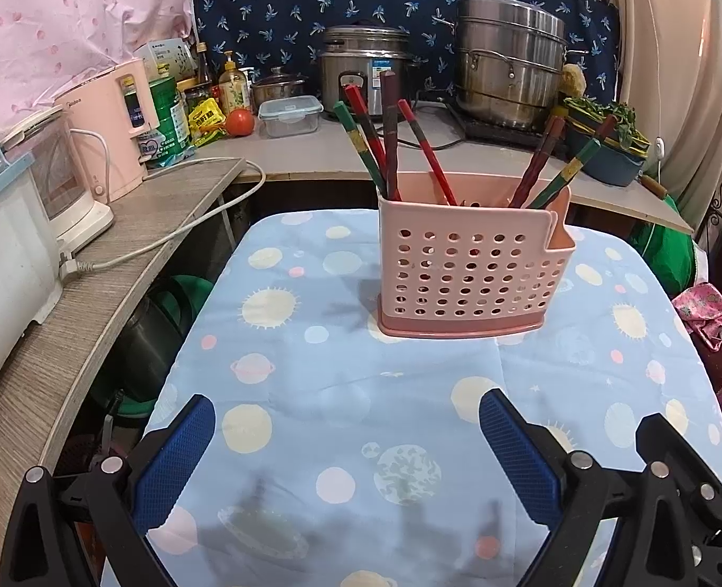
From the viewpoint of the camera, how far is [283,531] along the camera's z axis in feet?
0.612

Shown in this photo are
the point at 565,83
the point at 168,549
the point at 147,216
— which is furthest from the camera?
the point at 565,83

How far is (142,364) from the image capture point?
44.0cm

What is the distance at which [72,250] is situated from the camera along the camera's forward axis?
12.56 inches

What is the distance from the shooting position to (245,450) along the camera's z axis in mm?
233

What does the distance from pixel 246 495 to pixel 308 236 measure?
34.2 centimetres

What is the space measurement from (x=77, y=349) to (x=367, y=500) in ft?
0.970

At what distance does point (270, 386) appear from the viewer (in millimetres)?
279

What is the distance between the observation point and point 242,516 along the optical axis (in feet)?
0.630

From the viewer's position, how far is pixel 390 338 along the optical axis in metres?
0.318

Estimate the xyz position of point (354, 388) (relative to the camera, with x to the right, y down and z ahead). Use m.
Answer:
(-0.005, 0.084, 0.278)

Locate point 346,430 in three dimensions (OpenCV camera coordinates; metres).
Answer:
(-0.011, 0.112, 0.250)

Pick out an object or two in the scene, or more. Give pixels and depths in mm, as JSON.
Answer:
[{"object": "pink basket", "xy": [470, 267], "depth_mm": 259}]

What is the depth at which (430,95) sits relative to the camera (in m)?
0.943

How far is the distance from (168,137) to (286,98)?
0.393 metres

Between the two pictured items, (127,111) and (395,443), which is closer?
(395,443)

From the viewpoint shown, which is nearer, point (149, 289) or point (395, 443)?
point (395, 443)

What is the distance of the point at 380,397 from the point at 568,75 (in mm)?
928
